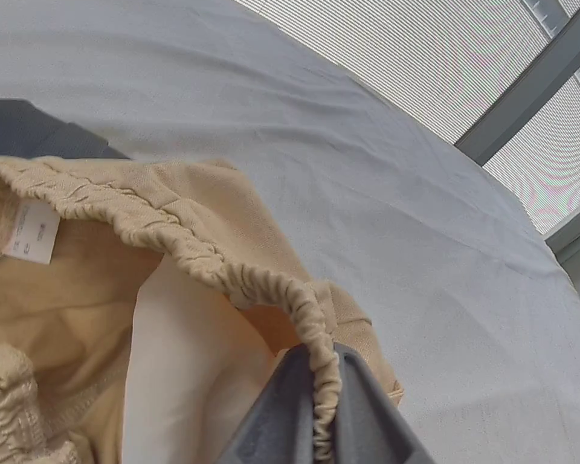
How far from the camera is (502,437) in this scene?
27.6 cm

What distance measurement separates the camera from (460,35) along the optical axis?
939mm

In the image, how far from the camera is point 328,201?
1.221 ft

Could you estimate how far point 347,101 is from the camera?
0.69 m

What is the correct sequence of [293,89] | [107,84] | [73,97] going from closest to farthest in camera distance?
1. [73,97]
2. [107,84]
3. [293,89]

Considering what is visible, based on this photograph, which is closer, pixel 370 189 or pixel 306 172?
pixel 306 172

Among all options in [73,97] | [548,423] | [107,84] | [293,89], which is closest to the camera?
[73,97]

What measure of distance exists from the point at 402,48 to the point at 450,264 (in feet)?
3.00

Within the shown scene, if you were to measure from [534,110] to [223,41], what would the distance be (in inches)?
51.29

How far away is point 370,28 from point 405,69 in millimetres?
227

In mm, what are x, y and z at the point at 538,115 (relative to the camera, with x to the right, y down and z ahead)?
(1099, -487, 1068)

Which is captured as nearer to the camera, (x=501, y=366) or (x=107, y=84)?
(x=107, y=84)

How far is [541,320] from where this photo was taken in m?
0.53

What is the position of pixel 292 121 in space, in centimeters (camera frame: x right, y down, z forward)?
(0.3, -16.4, 44.8)

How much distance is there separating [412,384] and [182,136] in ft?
1.05

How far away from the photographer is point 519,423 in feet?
0.99

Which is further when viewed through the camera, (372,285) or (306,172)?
(306,172)

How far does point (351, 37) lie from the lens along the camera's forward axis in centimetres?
94.8

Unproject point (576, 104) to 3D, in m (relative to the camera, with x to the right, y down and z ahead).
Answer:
(1.317, -0.543, 1.012)

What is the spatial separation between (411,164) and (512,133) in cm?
88.7

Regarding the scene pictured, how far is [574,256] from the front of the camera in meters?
1.52

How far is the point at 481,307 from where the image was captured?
0.42 m

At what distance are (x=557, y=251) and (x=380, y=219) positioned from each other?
1.87m
